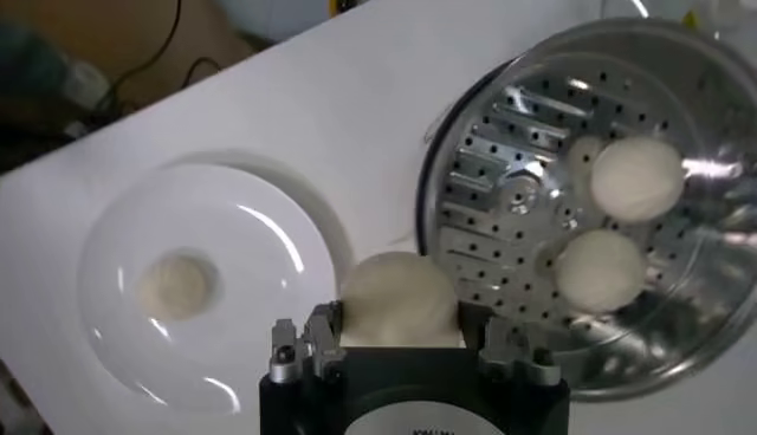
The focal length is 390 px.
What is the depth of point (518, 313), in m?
0.379
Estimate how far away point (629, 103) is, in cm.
35.9
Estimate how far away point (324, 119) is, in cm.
48.5
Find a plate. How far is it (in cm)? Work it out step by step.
Position in the image: (201, 212)
Opposite edges: (127, 386), (267, 184)
Apparent span = sqrt((267 - 127)^2 + (386 - 184)^2) = 246 px
True span: about 31.2 cm
Distance = focal length * true span / apparent span = 390 * 31.2 / 246 = 49.5 cm
